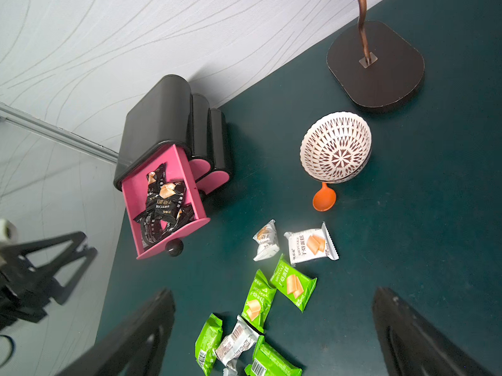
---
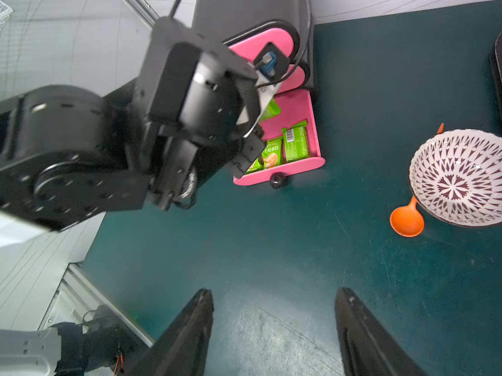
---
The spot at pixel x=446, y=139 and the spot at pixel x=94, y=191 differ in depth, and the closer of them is the spot at pixel x=94, y=191.
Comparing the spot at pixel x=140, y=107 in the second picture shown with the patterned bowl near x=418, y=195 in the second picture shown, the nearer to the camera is the spot at pixel x=140, y=107 in the second picture shown.
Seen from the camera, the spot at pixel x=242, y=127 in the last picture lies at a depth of 0.18 metres.
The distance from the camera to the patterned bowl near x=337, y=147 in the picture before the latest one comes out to 0.36 metres.
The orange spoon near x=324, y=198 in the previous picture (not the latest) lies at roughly 0.36 metres from the camera.
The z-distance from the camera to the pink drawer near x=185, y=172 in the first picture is 0.41 metres.
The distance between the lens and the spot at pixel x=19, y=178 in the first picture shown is 0.65 metres.
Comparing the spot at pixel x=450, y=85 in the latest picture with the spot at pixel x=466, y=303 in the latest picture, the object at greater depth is the spot at pixel x=450, y=85 in the latest picture.
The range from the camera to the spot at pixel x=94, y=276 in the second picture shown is 0.59 metres.
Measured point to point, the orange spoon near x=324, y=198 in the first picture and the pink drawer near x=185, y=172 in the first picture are 0.26 metres apart.
